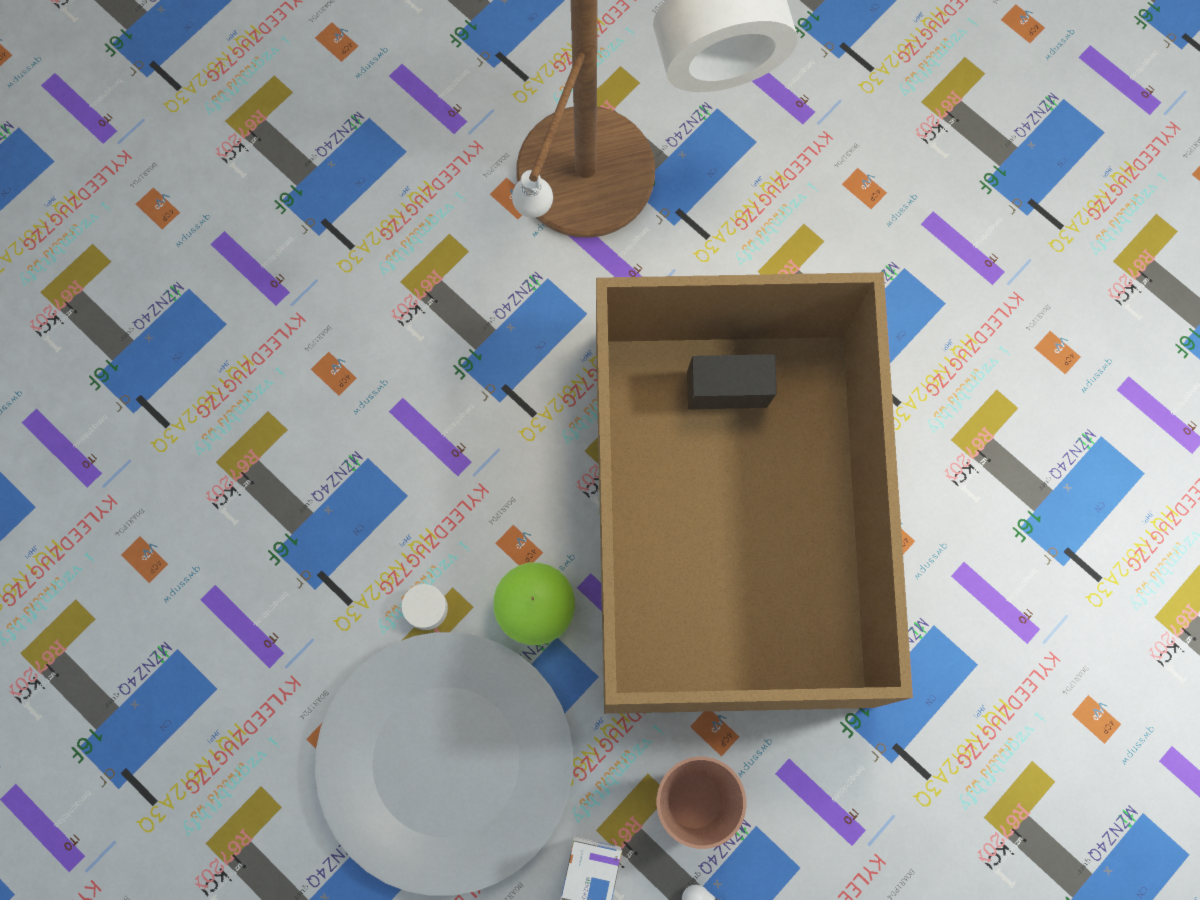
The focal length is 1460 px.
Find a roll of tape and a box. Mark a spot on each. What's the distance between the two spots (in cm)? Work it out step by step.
Roll of tape: at (728, 56), depth: about 128.7 cm
Box: at (731, 381), depth: about 139.3 cm
Gap across the image: about 28.2 cm
Depth gap = 139.3 - 128.7 = 10.6 cm
Distance = sqrt(gap across the image^2 + depth gap^2) = sqrt(28.2^2 + 10.6^2) = 30.1 cm
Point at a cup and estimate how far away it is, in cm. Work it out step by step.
Pixel: (701, 802)
Edges: (701, 757), (701, 848)
Apparent span = 848 - 757 = 91 px
Physical span: about 8.0 cm
Distance from the camera = focal length * physical span / apparent span = 1460 * 8.0 / 91 = 128.4 cm
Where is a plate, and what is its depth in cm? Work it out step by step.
Pixel: (444, 763)
Edges: (315, 764), (572, 764)
Apparent span = 572 - 315 = 257 px
Physical span: about 24.1 cm
Distance from the camera = focal length * physical span / apparent span = 1460 * 24.1 / 257 = 136.9 cm
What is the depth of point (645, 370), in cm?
147.2
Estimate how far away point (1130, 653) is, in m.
1.415
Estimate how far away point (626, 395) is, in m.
1.466
